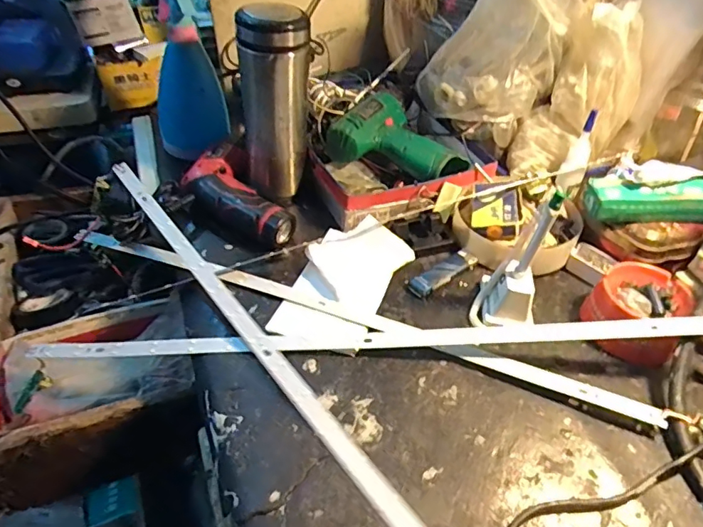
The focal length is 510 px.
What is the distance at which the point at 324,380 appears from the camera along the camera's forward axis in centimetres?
41.6

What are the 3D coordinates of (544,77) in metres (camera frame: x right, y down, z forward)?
(0.218, -0.209, 0.564)

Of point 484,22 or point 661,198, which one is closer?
point 661,198

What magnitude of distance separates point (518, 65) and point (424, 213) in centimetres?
19.4

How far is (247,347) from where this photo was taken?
0.438 m

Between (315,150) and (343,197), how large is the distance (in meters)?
0.088

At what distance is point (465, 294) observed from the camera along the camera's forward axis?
1.626 ft

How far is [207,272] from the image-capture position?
47.2 centimetres

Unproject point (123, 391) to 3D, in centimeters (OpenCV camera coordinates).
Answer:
(-22.0, 12.4, 50.1)

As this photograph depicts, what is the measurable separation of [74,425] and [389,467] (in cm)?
29.0

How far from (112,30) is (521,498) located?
74.1 centimetres

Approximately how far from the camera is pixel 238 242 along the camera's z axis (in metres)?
0.533

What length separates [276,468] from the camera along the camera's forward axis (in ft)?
1.192

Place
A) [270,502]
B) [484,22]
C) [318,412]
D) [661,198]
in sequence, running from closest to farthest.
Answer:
1. [270,502]
2. [318,412]
3. [661,198]
4. [484,22]

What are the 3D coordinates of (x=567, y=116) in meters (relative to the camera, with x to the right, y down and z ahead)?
(0.242, -0.165, 0.561)

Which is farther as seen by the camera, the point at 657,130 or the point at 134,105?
the point at 134,105

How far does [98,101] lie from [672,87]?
2.425 feet

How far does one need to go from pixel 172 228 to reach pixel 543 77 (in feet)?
1.425

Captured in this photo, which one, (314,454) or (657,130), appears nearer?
(314,454)

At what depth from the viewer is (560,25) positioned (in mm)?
518

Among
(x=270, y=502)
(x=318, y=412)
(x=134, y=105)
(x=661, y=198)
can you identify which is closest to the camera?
(x=270, y=502)

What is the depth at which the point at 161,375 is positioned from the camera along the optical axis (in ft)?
1.693

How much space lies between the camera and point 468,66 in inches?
22.94
